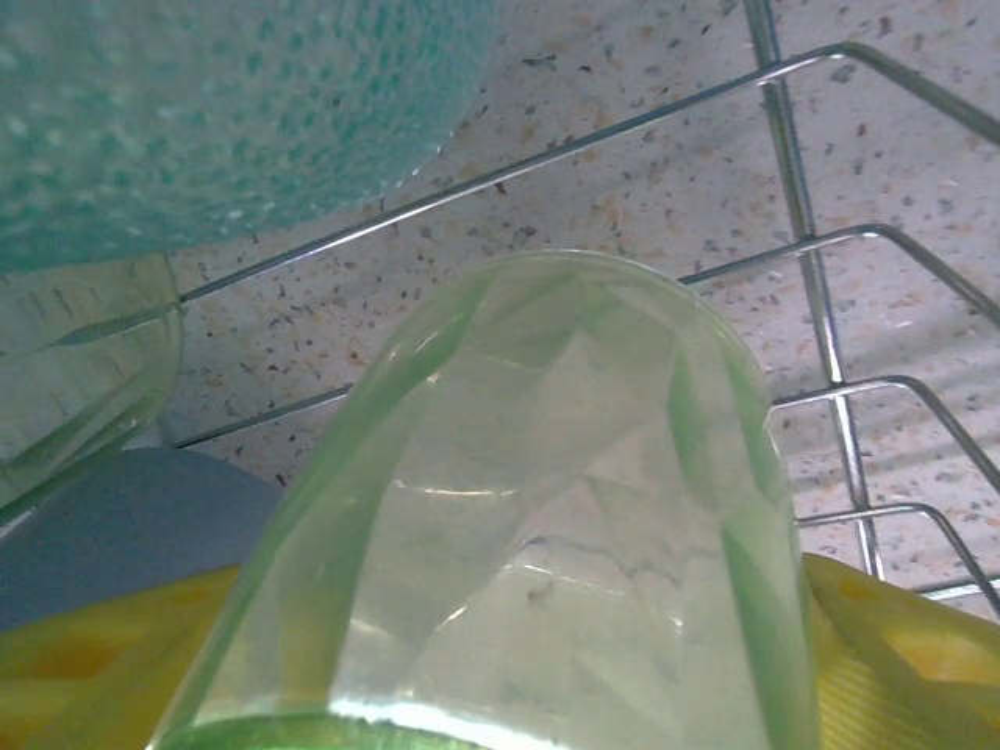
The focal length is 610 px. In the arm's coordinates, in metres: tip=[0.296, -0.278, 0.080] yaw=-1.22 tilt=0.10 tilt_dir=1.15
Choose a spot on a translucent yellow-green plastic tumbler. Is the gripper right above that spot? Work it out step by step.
Translucent yellow-green plastic tumbler: pixel (532, 517)
Spot straight below the gripper: (530, 403)
Gap right in the image ≈ 0.005 m
Gap up in the image ≈ 0.027 m (measured parallel to the ground, though from here the point appears below the landing spot)
Image right, in the arm's axes = (cos(yaw), sin(yaw)) = (cos(-1.22), sin(-1.22)) = (0.344, -0.939)
Image up, in the arm's axes = (-sin(yaw), cos(yaw)) = (0.939, 0.344)
Move = gap right · image right + gap up · image up = 0.005 · (0.344, -0.939) + 0.027 · (0.939, 0.344) = (0.027, 0.005) m
Goal = tip + move = (0.296, -0.278) + (0.027, 0.005) = (0.323, -0.273) m
Distance to move = √(0.027² + 0.005²) = 0.027 m
Lined up (within 0.02 m)? 0.027 ≥ 0.02, so no
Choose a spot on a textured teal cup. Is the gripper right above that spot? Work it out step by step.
Textured teal cup: pixel (205, 110)
Spot straight below the gripper: (530, 403)
Gap right in the image ≈ -0.023 m
Gap up in the image ≈ 0.069 m
Image right, in the arm's axes = (cos(yaw), sin(yaw)) = (cos(-1.22), sin(-1.22)) = (0.344, -0.939)
Image up, in the arm's axes = (-sin(yaw), cos(yaw)) = (0.939, 0.344)
Move = gap right · image right + gap up · image up = -0.023 · (0.344, -0.939) + 0.069 · (0.939, 0.344) = (0.057, 0.045) m
Goal = tip + move = (0.296, -0.278) + (0.057, 0.045) = (0.353, -0.233) m
Distance to move = √(0.057² + 0.045²) = 0.073 m
Lined up (within 0.02 m)? 0.073 ≥ 0.02, so no
